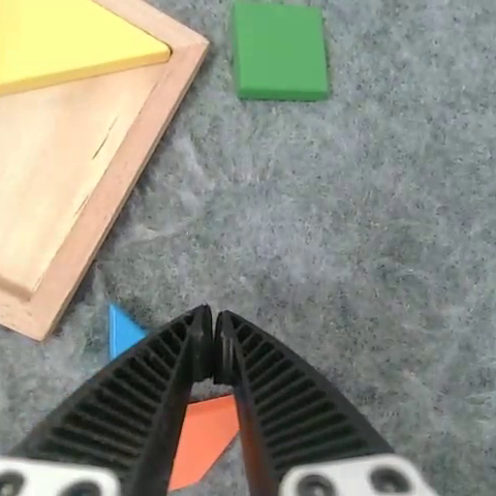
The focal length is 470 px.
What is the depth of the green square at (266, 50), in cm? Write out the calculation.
True size ≈ 3.7 cm
Edges: (231, 50), (326, 50)
Size in pixels = 326 - 231 = 95 px
Distance = focal length × true size / size in pixels = 470 × 3.7 / 95 = 18.3 cm
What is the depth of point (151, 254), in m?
0.170
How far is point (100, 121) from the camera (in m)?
0.169
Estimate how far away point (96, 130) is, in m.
0.168
